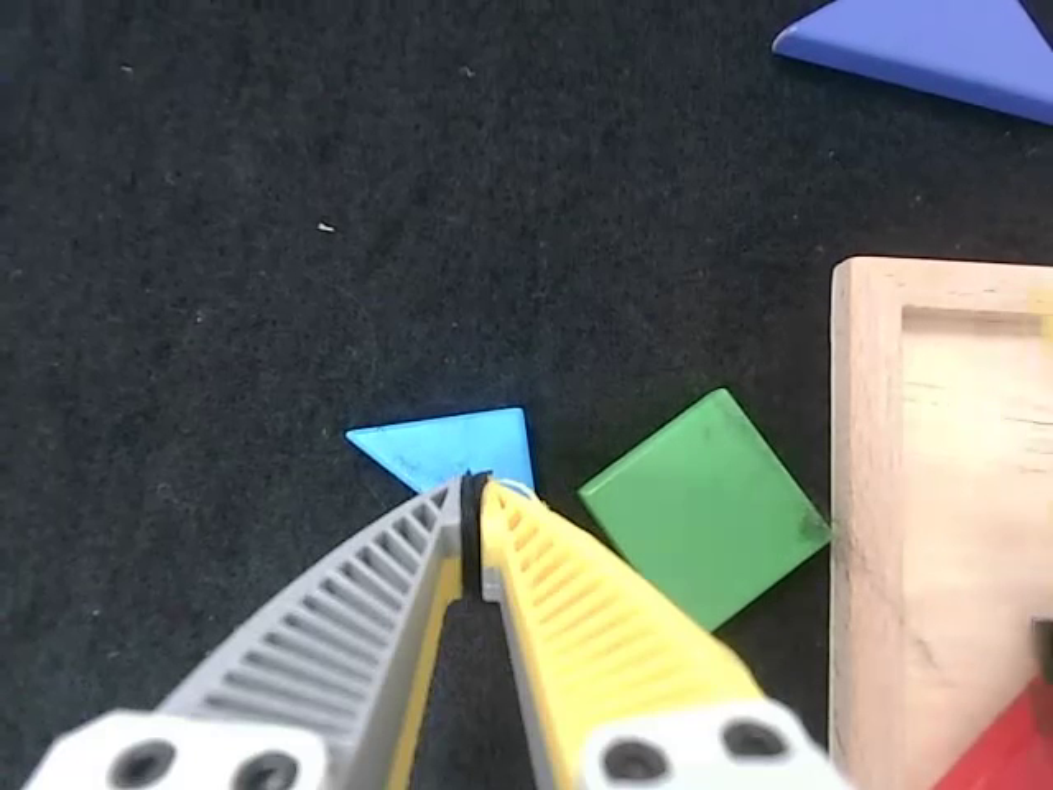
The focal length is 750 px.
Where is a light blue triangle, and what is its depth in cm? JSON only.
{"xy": [446, 446], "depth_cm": 14.1}
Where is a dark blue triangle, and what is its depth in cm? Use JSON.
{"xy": [937, 50], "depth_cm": 15.4}
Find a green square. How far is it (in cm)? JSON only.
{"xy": [703, 507], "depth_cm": 14.0}
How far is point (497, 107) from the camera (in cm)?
15.8
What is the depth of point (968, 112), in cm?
16.1
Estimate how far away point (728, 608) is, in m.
0.138
